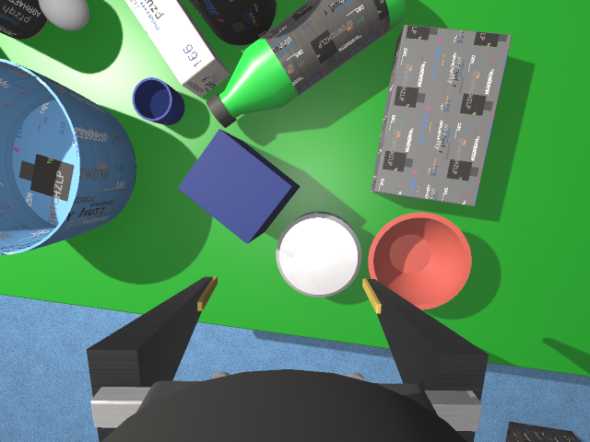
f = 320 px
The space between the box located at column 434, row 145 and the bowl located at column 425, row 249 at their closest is 0.014 metres.
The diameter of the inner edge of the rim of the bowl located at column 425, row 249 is 0.082 metres.
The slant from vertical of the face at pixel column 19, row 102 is 8°.
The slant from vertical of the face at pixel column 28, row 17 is 0°.
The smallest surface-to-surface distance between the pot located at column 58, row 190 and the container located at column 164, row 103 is 0.031 metres.
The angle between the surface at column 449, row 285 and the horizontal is 64°.
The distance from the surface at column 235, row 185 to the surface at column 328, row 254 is 0.111 metres.
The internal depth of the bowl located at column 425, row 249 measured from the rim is 0.034 metres.
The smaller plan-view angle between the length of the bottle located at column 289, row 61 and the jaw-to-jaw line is 34°.
